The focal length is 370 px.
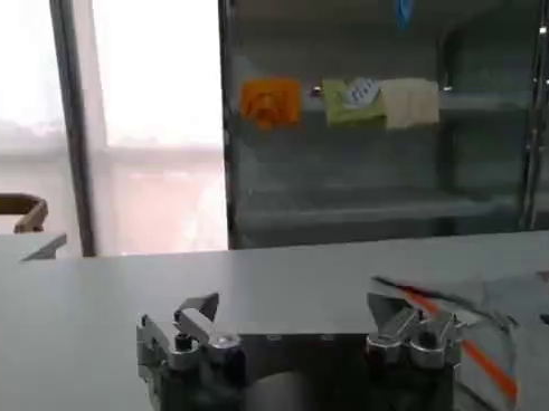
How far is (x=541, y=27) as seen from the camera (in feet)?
3.589

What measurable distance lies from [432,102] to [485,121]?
0.948 ft

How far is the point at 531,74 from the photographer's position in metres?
1.124

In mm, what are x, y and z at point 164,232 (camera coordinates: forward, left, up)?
(1762, 526, -131)

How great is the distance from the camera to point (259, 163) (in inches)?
60.18

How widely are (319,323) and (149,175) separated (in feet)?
4.849

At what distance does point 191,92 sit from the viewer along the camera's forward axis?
64.87 inches

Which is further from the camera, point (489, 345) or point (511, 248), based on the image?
point (511, 248)

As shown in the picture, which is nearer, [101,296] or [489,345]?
[489,345]

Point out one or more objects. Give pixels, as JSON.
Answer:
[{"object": "shirt", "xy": [539, 328]}]

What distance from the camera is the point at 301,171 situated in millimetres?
1557

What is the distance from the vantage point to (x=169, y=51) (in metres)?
1.614

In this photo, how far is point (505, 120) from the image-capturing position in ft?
4.054

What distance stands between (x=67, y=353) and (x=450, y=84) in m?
1.628

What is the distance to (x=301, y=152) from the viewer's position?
1542 mm

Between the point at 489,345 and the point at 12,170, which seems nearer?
the point at 489,345

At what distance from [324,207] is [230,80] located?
632mm

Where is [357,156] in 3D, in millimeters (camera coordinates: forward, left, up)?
(1576, -351, 207)
